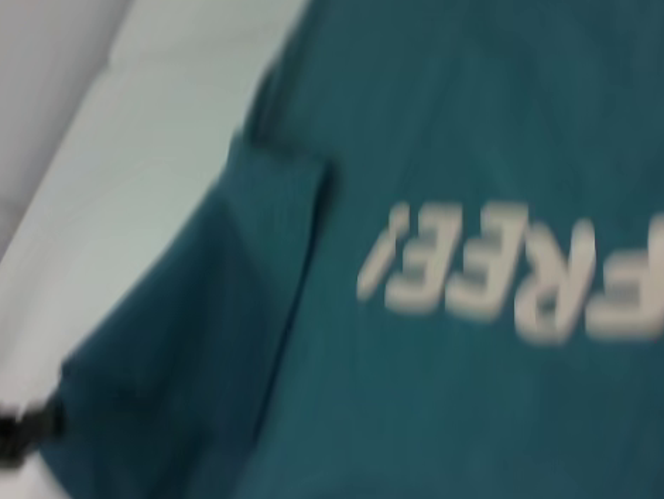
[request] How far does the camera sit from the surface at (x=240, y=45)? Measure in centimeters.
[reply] It's roughly 69.6 centimeters from the lens.
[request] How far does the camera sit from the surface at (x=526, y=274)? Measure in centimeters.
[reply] It's roughly 38.4 centimeters from the lens.
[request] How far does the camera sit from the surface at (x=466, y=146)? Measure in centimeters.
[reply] It's roughly 44.8 centimeters from the lens.
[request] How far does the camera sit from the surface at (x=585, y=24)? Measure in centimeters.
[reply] It's roughly 42.5 centimeters from the lens.
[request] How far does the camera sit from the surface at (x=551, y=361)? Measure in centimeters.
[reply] It's roughly 35.6 centimeters from the lens.
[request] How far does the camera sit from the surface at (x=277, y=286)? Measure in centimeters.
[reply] It's roughly 51.0 centimeters from the lens.
